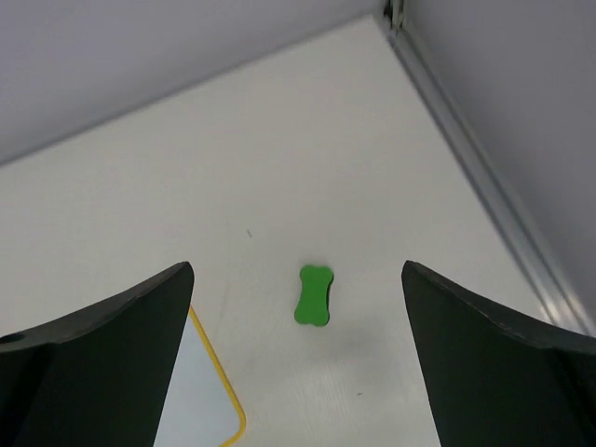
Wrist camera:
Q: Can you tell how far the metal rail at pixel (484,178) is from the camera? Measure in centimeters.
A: Maybe 48.2cm.
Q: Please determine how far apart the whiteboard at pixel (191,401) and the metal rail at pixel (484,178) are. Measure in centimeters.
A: I get 47.3cm.
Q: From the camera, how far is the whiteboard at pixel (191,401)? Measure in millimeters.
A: The camera is 441mm from the whiteboard at pixel (191,401).
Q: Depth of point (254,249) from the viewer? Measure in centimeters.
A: Point (254,249) sits about 49.4cm away.
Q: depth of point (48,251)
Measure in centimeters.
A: About 56.0cm from the camera.
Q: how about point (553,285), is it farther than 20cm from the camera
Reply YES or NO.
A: YES
